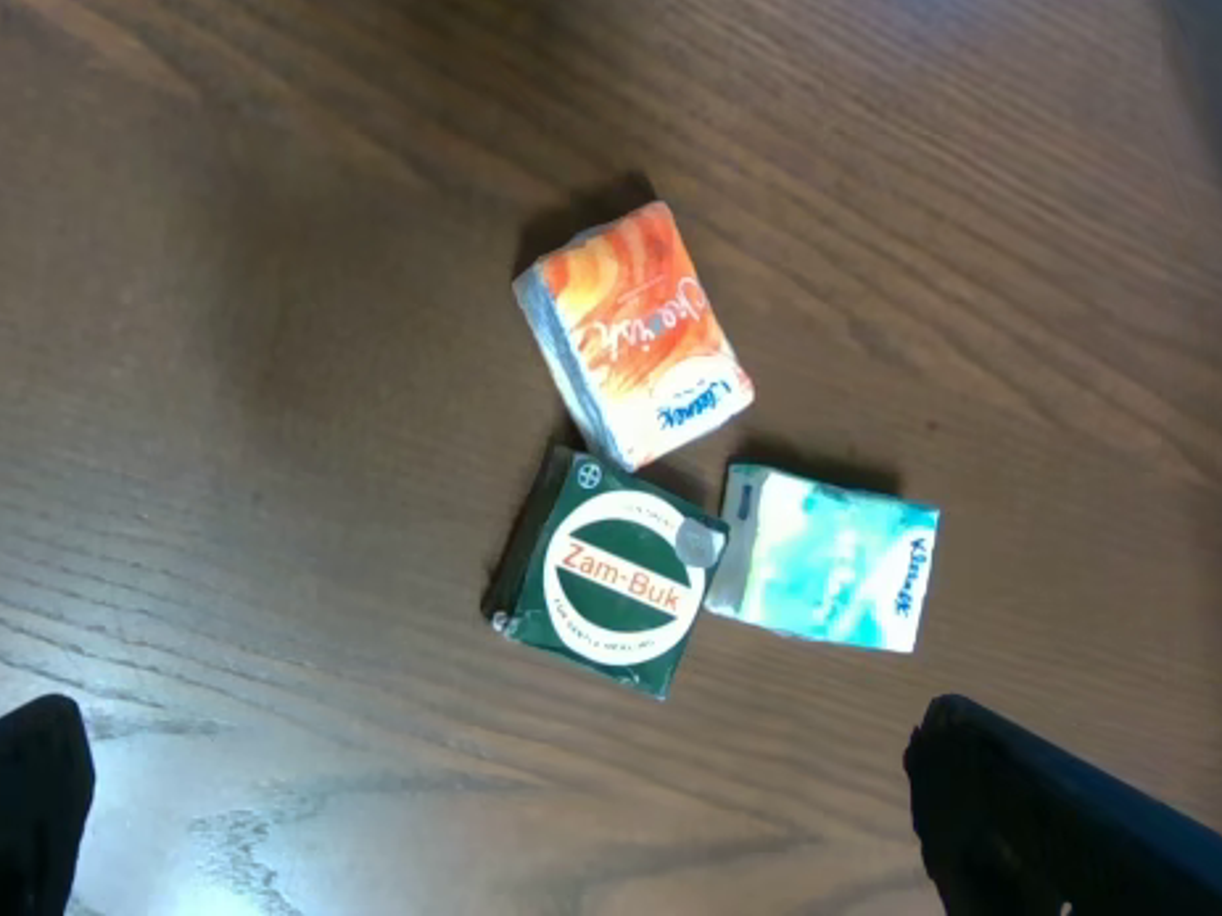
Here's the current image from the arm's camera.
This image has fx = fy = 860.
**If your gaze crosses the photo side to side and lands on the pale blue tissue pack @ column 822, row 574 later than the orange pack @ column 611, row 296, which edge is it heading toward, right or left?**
Right

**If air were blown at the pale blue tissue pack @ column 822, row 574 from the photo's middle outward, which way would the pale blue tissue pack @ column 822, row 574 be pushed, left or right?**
Right

